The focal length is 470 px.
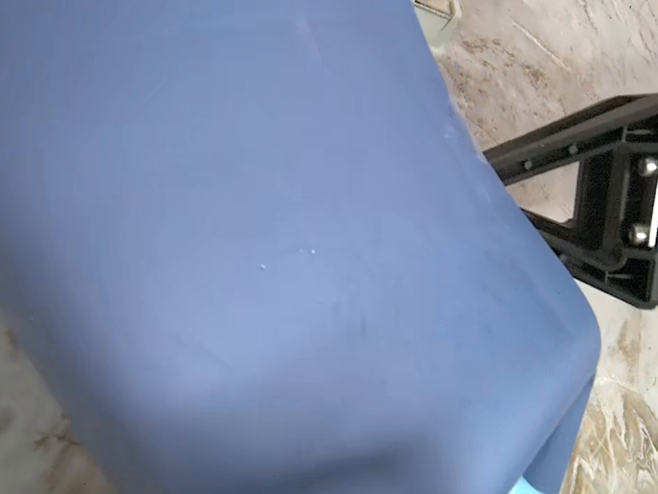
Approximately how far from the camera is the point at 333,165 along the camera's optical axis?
11.3 cm

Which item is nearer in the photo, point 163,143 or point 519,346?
point 163,143

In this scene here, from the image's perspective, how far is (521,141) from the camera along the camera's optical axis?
0.640 ft

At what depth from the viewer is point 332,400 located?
0.098m

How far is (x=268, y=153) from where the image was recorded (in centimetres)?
10.7

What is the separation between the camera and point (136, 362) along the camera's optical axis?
0.090 meters

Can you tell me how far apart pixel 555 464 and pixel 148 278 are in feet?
0.408

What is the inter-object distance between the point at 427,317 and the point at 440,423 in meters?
0.023

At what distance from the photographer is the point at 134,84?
0.099 metres

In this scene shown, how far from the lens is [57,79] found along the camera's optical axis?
9.5cm

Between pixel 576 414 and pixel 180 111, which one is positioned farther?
pixel 576 414

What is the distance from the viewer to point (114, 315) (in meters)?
0.091

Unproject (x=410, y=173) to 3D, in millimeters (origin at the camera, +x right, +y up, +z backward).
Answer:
(22, 17, -124)

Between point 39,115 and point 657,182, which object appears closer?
point 39,115

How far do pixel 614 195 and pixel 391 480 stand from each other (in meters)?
0.122

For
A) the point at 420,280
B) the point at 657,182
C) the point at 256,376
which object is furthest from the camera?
the point at 657,182

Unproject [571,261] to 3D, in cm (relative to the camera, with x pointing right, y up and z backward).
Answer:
(8.9, -0.6, -16.7)

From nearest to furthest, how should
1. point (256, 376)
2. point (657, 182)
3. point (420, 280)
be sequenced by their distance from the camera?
point (256, 376) < point (420, 280) < point (657, 182)

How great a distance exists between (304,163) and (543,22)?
1.179ft

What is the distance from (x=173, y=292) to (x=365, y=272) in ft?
0.137

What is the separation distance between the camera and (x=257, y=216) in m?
0.102

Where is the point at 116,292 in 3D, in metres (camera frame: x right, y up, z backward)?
(-0.039, -0.008, -0.091)

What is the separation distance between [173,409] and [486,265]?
0.279ft
